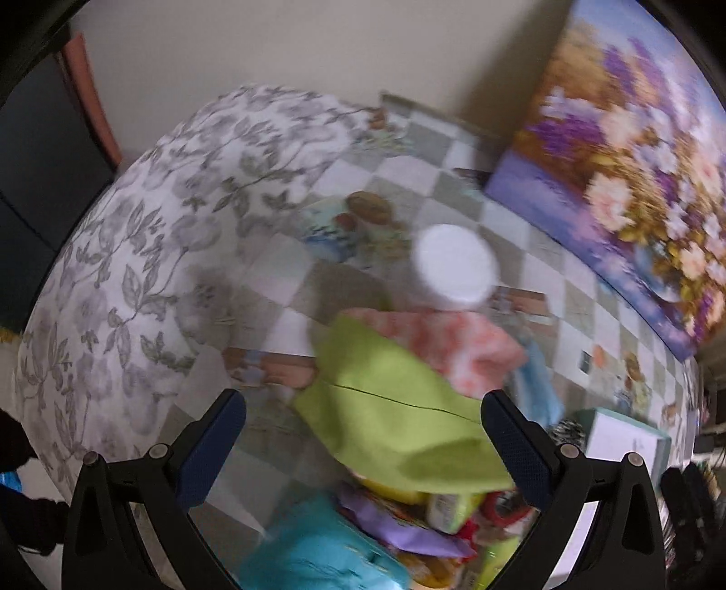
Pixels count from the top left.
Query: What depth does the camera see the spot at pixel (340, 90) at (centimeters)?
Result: 35.0cm
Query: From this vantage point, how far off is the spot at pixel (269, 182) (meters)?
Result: 0.276m
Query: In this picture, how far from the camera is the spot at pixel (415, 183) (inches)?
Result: 11.8in
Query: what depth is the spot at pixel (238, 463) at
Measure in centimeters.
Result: 18.2cm
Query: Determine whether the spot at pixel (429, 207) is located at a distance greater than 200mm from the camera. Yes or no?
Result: Yes
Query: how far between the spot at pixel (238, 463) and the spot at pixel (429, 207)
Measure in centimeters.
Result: 31.2cm
